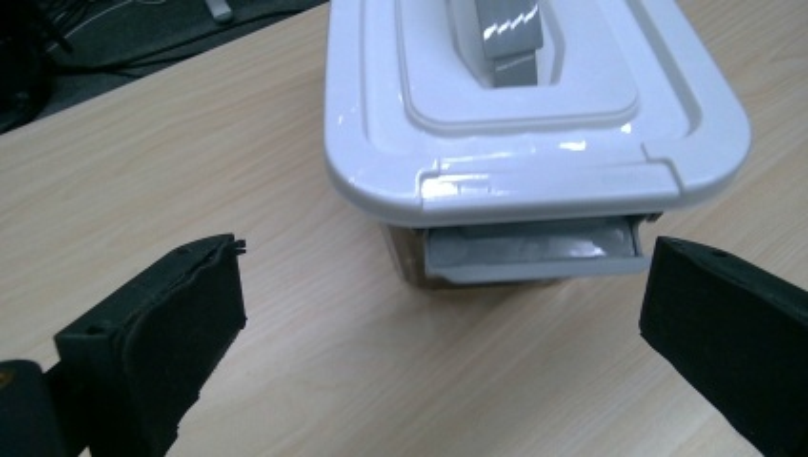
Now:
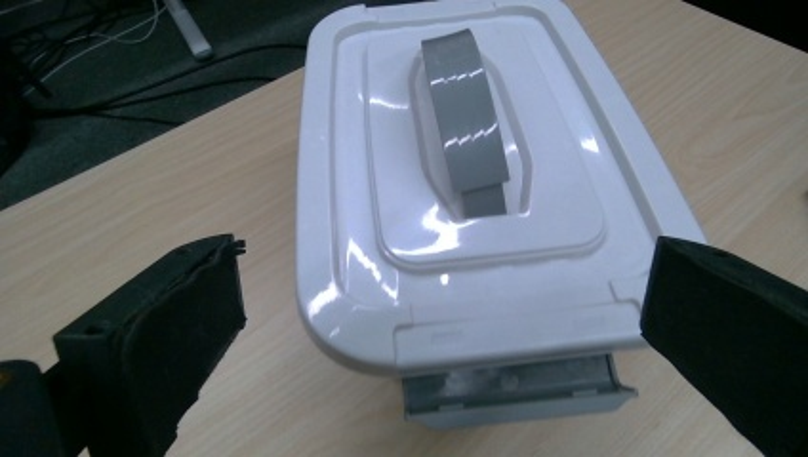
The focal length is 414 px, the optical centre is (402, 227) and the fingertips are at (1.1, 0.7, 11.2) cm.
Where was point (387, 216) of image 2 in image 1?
[416, 81]
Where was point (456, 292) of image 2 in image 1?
[483, 151]
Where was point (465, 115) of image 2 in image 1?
out of view
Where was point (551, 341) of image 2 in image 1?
[579, 192]
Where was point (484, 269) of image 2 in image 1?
[513, 134]
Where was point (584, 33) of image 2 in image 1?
out of view
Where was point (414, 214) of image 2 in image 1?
[443, 81]
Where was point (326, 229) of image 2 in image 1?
[355, 93]
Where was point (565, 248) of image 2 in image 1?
[596, 115]
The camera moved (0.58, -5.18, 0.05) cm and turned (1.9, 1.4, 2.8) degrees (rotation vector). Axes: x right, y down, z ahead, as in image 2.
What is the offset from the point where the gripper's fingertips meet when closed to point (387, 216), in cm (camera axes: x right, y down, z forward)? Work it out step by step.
In image 1: (416, 81)
Lens distortion: small
Without the rotation = (416, 81) rotated by (-1.9, -1.4, -2.8) degrees = (399, 96)
Parallax in y = 96 − 216 = -120 px
Pixels from centre = 96 − 227 = -131 px
Depth = (focal length × move down − pixels from centre × move ahead) / parallax = (414 × (-5.18) − (-131) × 0.05) / (-120) = (-2144.52 − (-6.55)) / (-120) = -2137.97 / (-120) = 17.8 cm
Right of the camera = (x − centre x) × depth / focal length = (387 − 402) × 17.8 / 414 = -0.6 cm
Down from the camera = (y − centre y) × depth / focal length = (216 − 227) × 17.8 / 414 = -0.5 cm
Offset = (right, down, depth) − fingertips = (-0.6, -0.5, 17.8) − (1.1, 0.7, 11.2) = (-1.7, -1.2, 6.6) cm
Between the fingers? no
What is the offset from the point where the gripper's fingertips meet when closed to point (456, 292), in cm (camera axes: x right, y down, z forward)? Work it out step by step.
In image 1: (483, 151)
Lens distortion: small
Without the rotation = (483, 151) rotated by (-1.9, -1.4, -2.8) degrees = (469, 162)
Parallax in y = 162 − 292 = -130 px
Pixels from centre = 162 − 227 = -65 px
Depth = (focal length × move down − pixels from centre × move ahead) / parallax = (414 × (-5.18) − (-65) × 0.05) / (-130) = (-2144.52 − (-3.25)) / (-130) = -2141.27 / (-130) = 16.5 cm
Right of the camera = (x − centre x) × depth / focal length = (456 − 402) × 16.5 / 414 = 2.2 cm
Down from the camera = (y − centre y) × depth / focal length = (292 − 227) × 16.5 / 414 = 2.6 cm
Offset = (right, down, depth) − fingertips = (2.2, 2.6, 16.5) − (1.1, 0.7, 11.2) = (1.1, 1.9, 5.3) cm
Between the fingers? no
